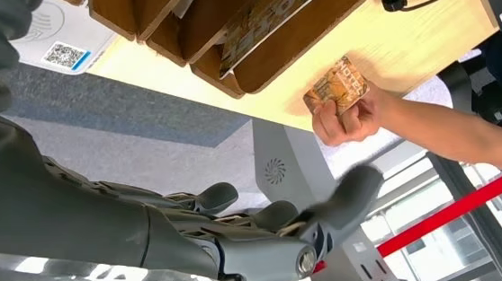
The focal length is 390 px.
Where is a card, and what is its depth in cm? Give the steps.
Pixel: (342, 86)
Opposite edges: (322, 78), (351, 106)
Apparent size = √((351 − 322)² + (106 − 78)²) = 40 px
Physical size ≈ 4.8 cm
Distance = focal length × physical size ÷ apparent size = 390 × 4.8 ÷ 40 = 46.8 cm
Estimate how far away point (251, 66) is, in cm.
18.8
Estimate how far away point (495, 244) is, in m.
2.30
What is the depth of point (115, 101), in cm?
165.6
